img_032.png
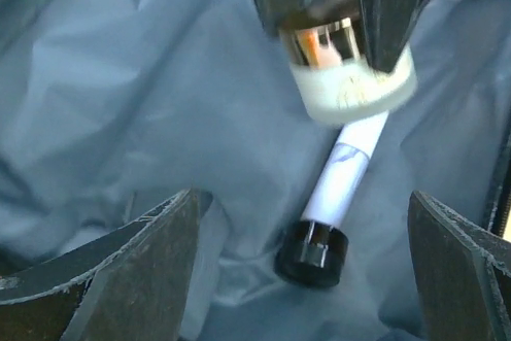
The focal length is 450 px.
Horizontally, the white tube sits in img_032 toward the right.
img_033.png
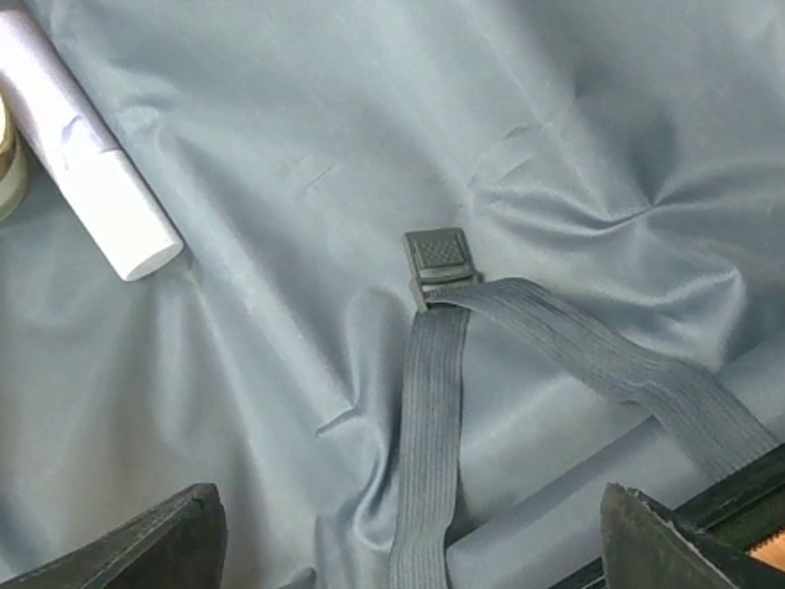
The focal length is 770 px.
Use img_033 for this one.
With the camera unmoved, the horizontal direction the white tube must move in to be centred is right.
